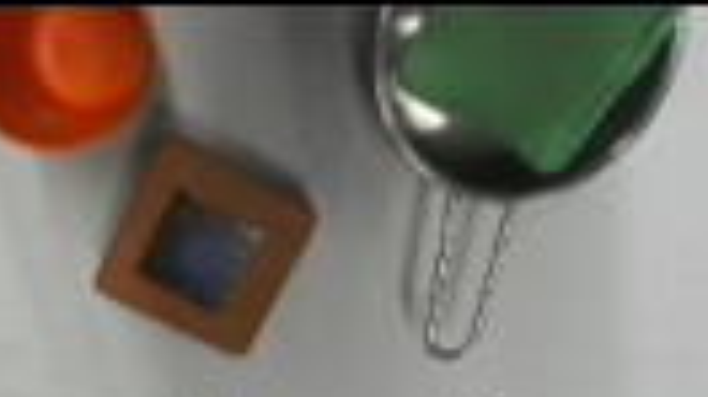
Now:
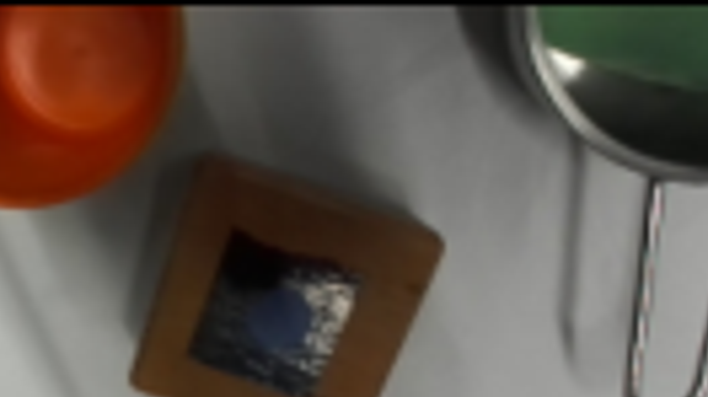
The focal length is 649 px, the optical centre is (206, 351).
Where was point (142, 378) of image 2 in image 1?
[102, 284]
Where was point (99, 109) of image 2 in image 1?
[95, 91]
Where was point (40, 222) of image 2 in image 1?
[45, 162]
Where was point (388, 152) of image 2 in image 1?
[294, 150]
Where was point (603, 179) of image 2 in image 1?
[437, 190]
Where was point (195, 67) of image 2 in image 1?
[167, 70]
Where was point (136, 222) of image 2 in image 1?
[112, 174]
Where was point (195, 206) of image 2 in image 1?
[153, 168]
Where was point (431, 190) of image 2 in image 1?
[321, 181]
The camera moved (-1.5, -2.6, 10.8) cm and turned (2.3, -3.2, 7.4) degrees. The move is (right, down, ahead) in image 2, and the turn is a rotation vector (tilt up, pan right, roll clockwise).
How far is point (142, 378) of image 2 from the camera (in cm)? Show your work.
In image 1: (102, 284)
Lens distortion: small
With the camera's turn undone = (102, 284) rotated by (-2.3, 3.2, -7.4) degrees = (133, 322)
Parallax in y = 322 - 378 = -56 px
Pixels from centre = 322 - 351 = -29 px
Depth = (focal length * move down - pixels from centre * move ahead) / parallax = (649 * (-2.6) - (-29) * 10.8) / (-56) = (-1687.4 - (-313.2)) / (-56) = -1374.2 / (-56) = 24.5 cm
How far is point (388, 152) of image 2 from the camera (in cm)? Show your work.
In image 1: (294, 150)
Lens distortion: small
With the camera's turn undone = (294, 150) rotated by (-2.3, 3.2, -7.4) degrees = (305, 165)
Parallax in x = 305 - 388 = -83 px
Pixels from centre = 305 - 206 = 99 px
Depth = (focal length * move right - pixels from centre * move ahead) / parallax = (649 * (-1.5) - 99 * 10.8) / (-83) = (-973.5 - 1069.2) / (-83) = -2042.7 / (-83) = 24.6 cm
